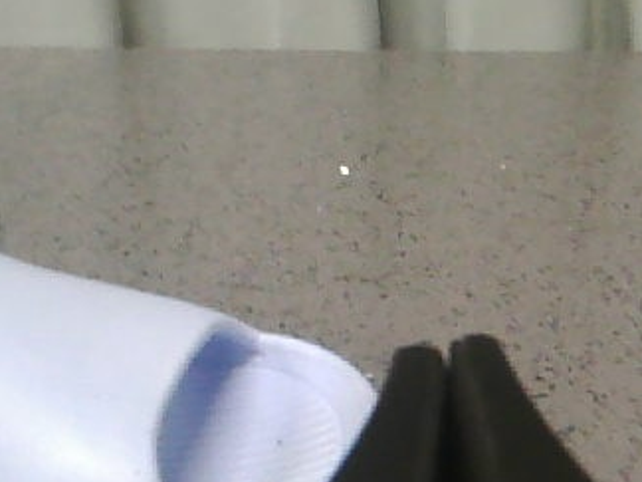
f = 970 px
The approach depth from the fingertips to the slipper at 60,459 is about 6.4 cm.
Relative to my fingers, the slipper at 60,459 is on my left.
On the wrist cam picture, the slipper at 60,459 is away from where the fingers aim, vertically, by 5.6 cm down.
